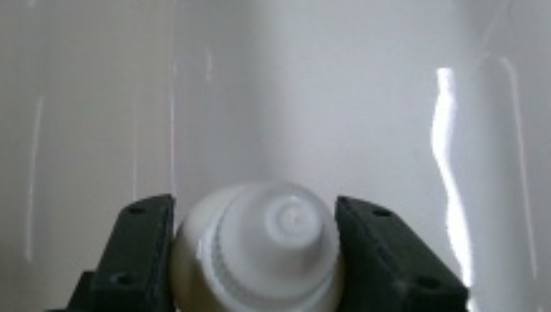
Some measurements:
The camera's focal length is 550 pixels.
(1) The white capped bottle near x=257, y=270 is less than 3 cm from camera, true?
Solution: no
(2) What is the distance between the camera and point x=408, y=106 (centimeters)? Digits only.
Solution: 20.7
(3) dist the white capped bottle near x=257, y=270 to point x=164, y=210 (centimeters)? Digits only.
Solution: 2.4
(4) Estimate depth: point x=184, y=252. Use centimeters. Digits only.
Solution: 8.8
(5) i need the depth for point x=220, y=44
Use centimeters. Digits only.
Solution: 21.2
